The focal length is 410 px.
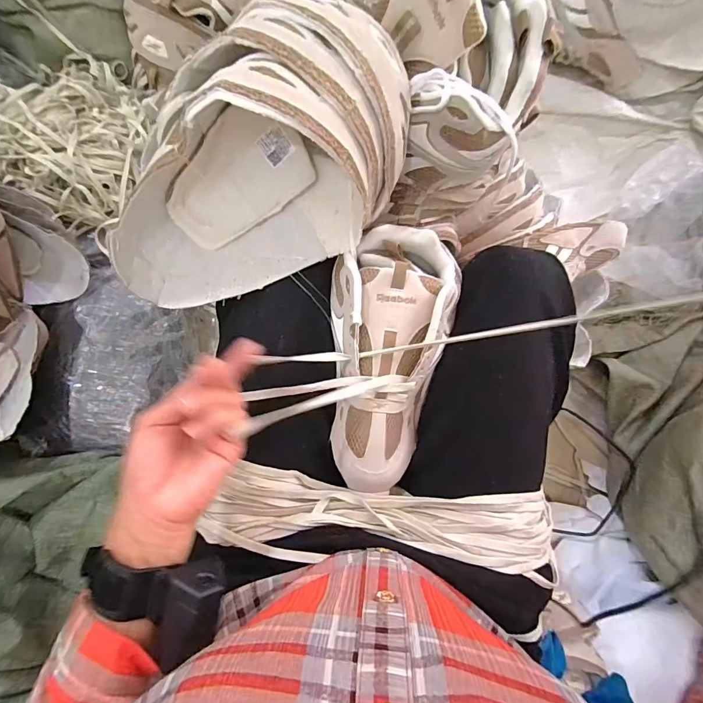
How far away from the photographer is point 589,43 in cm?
71.8

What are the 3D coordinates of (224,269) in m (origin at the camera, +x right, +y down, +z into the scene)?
(-0.120, -0.075, 0.378)

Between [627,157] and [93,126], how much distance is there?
0.936 meters

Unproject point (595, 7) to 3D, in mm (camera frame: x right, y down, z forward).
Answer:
(376, -530, 683)

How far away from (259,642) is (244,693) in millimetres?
30

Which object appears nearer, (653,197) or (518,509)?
(518,509)

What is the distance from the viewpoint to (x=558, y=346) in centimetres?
37.5

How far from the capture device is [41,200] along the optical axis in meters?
0.632

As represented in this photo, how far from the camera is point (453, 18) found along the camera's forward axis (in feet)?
1.069

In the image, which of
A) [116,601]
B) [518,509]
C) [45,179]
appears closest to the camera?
[116,601]

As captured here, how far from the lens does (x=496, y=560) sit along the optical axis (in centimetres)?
34.6

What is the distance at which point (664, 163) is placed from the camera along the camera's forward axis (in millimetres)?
741

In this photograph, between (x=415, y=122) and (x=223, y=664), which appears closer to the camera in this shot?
(x=223, y=664)

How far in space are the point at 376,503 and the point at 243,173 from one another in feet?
1.032

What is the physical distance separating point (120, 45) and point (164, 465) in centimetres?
85.8

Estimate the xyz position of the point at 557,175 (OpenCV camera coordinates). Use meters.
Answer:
(0.388, -0.330, 0.813)

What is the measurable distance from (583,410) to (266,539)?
623mm

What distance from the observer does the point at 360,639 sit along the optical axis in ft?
0.639

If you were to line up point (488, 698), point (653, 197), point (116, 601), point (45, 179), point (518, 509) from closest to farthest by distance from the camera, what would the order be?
point (488, 698)
point (116, 601)
point (518, 509)
point (45, 179)
point (653, 197)

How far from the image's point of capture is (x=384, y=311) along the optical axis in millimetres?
357

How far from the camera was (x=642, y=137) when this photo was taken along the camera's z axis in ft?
2.615

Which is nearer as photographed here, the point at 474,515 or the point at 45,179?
the point at 474,515

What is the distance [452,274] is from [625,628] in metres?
0.602
